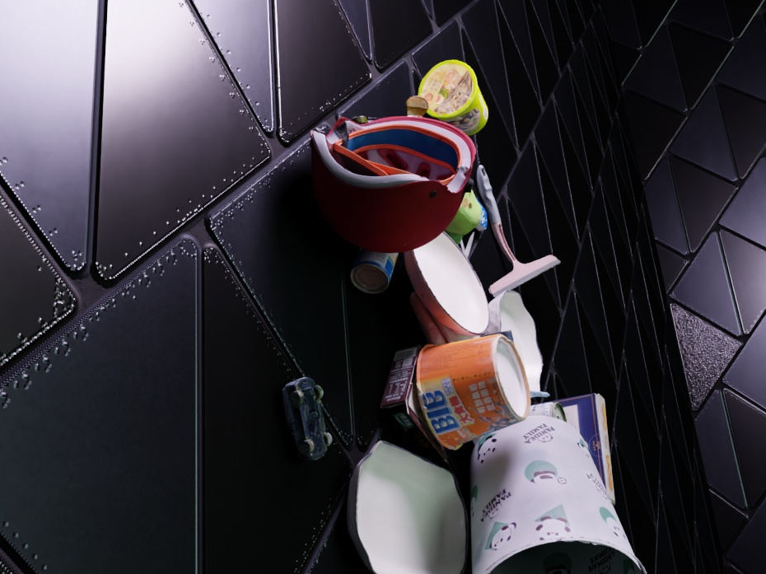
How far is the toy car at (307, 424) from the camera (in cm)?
82.8
